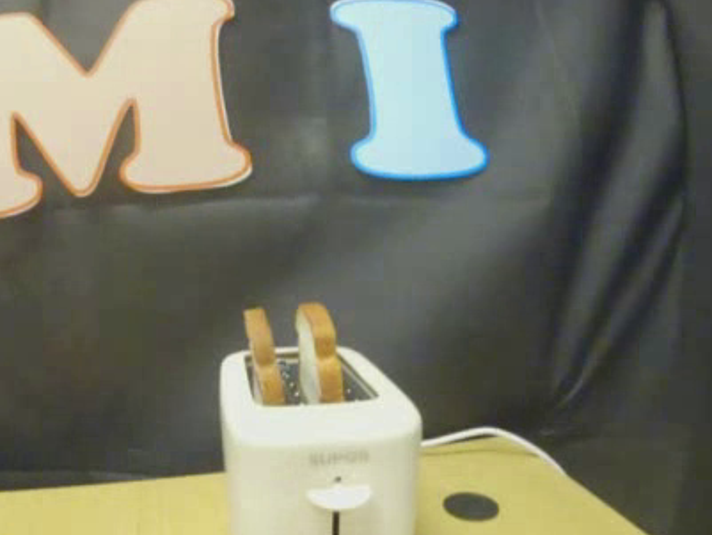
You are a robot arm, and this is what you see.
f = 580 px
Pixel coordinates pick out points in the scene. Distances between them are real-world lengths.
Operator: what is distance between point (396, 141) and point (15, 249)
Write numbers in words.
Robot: forty-five centimetres
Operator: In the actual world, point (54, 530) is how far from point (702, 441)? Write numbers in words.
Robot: eighty-six centimetres
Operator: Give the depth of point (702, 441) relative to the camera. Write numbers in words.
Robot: seventy centimetres
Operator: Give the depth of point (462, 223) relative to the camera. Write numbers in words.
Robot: sixty-seven centimetres
